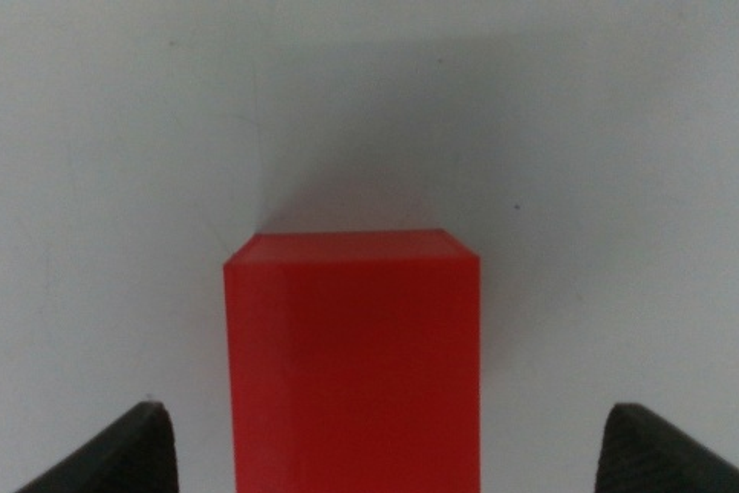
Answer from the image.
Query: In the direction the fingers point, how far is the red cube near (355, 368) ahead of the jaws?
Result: 1.6 cm
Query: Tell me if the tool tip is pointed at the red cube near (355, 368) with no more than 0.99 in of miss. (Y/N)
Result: Y
